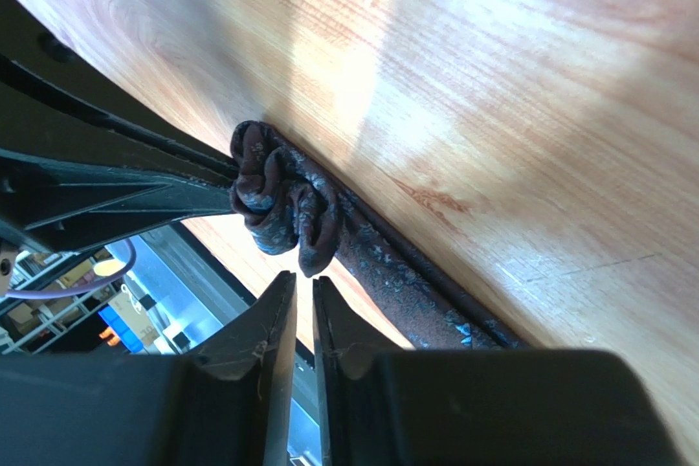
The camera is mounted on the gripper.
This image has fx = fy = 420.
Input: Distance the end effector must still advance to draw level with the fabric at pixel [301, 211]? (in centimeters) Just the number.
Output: 1.3
